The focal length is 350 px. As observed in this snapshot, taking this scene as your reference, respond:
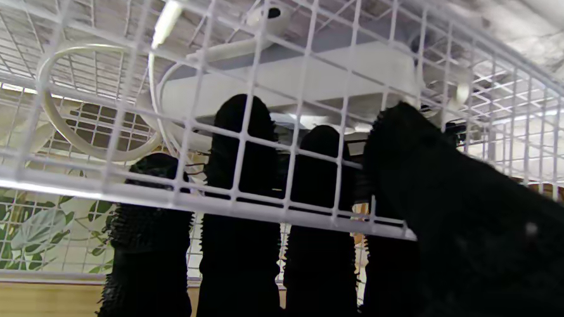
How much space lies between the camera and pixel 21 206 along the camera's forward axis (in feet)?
2.005

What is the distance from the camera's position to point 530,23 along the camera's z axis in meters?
0.149

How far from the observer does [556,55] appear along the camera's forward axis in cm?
16.9

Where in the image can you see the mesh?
(483,117)

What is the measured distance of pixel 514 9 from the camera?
0.468 ft

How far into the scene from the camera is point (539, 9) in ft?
0.456

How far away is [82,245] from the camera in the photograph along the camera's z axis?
0.601 m

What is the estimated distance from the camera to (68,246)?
1.966 feet

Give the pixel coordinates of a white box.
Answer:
(305,78)

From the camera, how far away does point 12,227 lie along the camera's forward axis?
0.598 m
